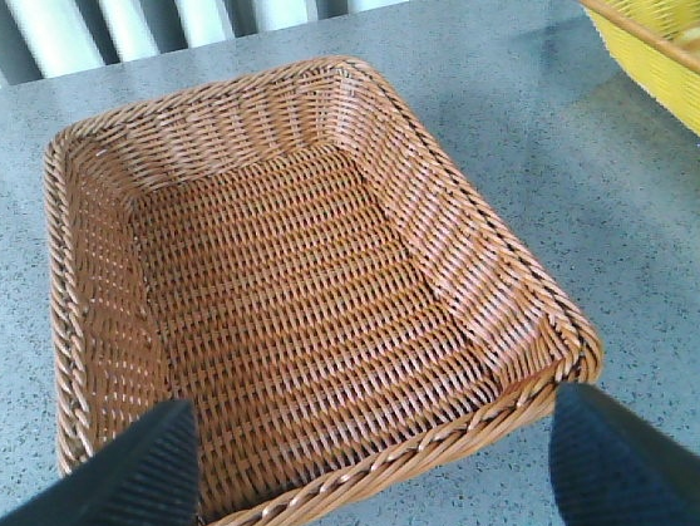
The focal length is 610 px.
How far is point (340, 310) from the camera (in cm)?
37.9
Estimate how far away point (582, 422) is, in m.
0.10
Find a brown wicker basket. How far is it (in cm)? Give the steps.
Location: (541, 313)
Edges: (58, 380), (483, 198)
Apparent span = sqrt((483 - 58)^2 + (380 - 198)^2) = 462 px
Actual span: about 24.1 cm
Depth = focal length * actual span / apparent span = 610 * 24.1 / 462 = 31.8 cm
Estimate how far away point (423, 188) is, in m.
0.40
